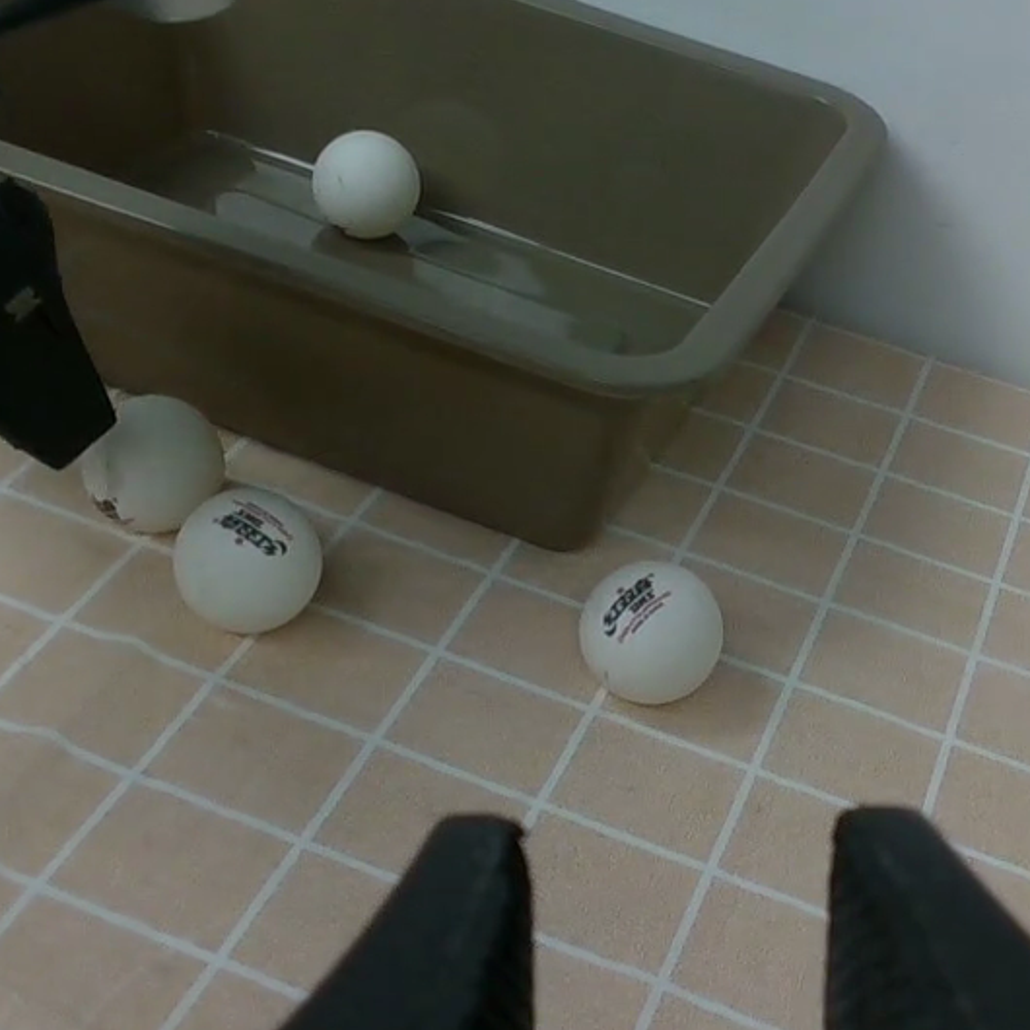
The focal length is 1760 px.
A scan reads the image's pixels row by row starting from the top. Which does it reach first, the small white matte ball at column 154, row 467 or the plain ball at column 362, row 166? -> the plain ball
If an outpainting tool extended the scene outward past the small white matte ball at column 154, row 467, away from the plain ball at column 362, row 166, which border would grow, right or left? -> left
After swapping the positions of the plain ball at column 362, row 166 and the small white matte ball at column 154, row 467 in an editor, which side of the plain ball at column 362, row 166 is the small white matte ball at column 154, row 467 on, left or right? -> right
